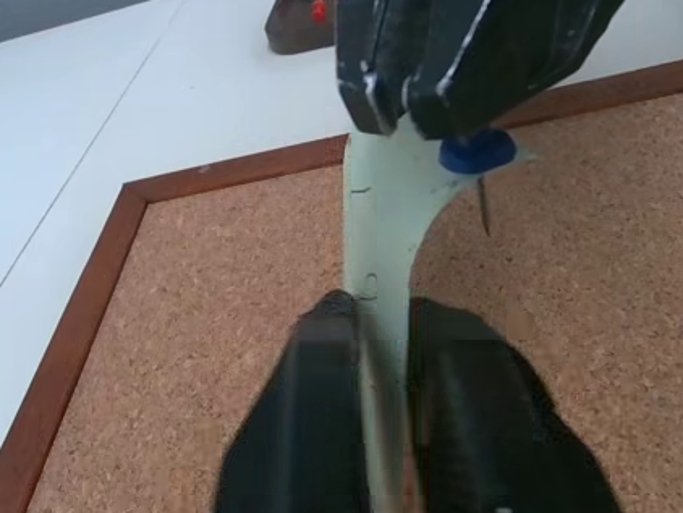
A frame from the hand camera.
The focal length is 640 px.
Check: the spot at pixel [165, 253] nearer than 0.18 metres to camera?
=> no
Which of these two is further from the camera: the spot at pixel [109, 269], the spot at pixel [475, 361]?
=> the spot at pixel [109, 269]
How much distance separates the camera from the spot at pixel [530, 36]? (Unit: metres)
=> 0.070 metres
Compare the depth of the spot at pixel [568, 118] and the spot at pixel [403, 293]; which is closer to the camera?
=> the spot at pixel [403, 293]
